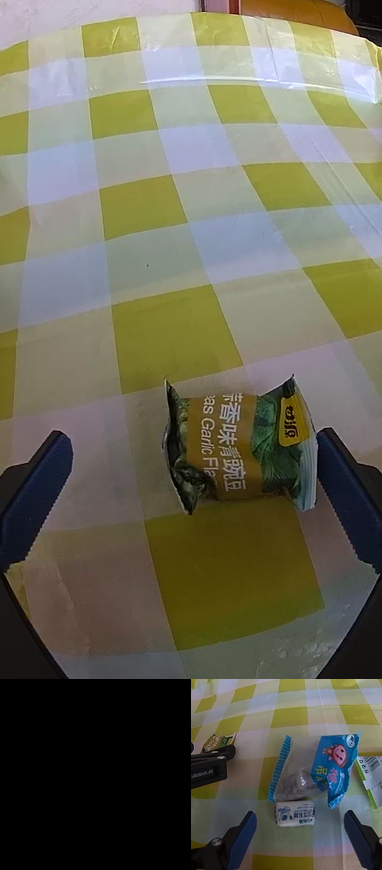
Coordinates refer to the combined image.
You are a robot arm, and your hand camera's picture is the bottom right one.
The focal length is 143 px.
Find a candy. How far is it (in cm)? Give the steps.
Pixel: (295, 813)
Edge pixels: (275, 814), (315, 812)
Size in the image = sqrt((315 - 275)^2 + (814 - 812)^2) = 40 px
True size: about 3.4 cm
Depth = focal length * true size / size in the image = 143 * 3.4 / 40 = 12.2 cm
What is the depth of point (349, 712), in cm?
20.5
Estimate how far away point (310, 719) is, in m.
0.204
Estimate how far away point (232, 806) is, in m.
0.142
